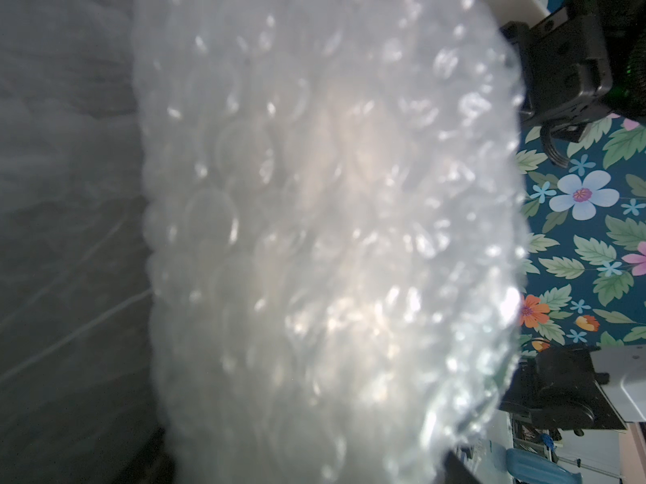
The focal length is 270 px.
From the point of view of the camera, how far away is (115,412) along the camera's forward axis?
70mm

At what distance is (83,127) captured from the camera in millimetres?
67

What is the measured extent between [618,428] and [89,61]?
47.4cm

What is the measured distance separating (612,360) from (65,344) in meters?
0.458

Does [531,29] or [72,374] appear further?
[531,29]

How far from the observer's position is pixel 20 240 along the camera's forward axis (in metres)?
0.056

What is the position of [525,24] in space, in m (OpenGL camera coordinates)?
(0.134, 0.136, -0.191)

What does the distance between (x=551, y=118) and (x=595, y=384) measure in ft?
0.913

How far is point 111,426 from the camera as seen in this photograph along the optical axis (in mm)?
69

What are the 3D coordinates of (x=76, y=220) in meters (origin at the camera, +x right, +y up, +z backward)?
(-0.063, 0.005, -0.065)

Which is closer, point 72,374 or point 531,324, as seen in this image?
point 72,374

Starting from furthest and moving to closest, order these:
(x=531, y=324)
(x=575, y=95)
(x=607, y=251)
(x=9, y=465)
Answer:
(x=531, y=324) → (x=607, y=251) → (x=575, y=95) → (x=9, y=465)

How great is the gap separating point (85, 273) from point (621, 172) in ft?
2.373

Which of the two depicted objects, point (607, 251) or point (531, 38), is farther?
point (607, 251)

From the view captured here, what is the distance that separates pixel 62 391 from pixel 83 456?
0.017m

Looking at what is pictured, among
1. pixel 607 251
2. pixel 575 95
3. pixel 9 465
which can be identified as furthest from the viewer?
pixel 607 251

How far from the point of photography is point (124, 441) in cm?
7.1

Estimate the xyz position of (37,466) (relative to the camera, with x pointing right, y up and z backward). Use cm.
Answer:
(-6.5, -4.8, -5.7)

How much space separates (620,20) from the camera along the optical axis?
0.171 metres

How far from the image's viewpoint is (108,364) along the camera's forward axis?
0.227 ft

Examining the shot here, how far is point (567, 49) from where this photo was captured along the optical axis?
171 mm

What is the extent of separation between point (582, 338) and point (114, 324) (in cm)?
85.6

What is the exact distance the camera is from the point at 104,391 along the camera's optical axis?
0.068 metres
